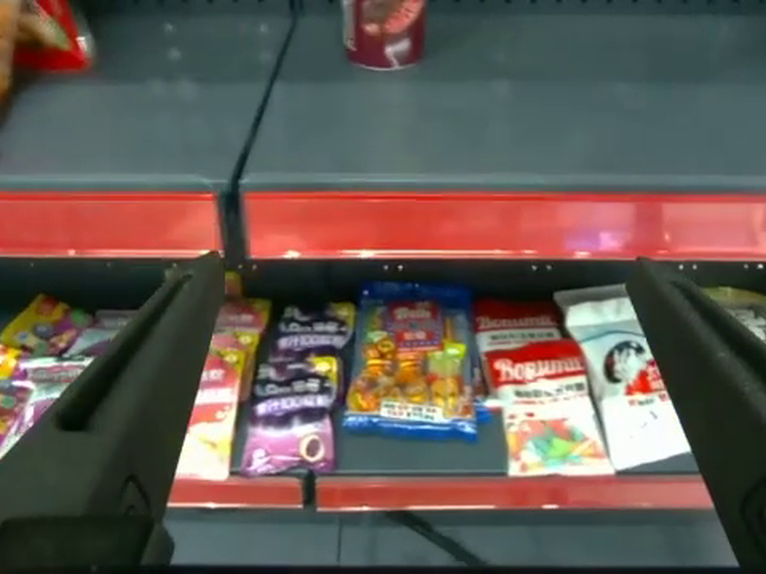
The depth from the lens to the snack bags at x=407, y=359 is 68.6 centimetres.
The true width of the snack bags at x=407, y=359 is 15.1 centimetres.
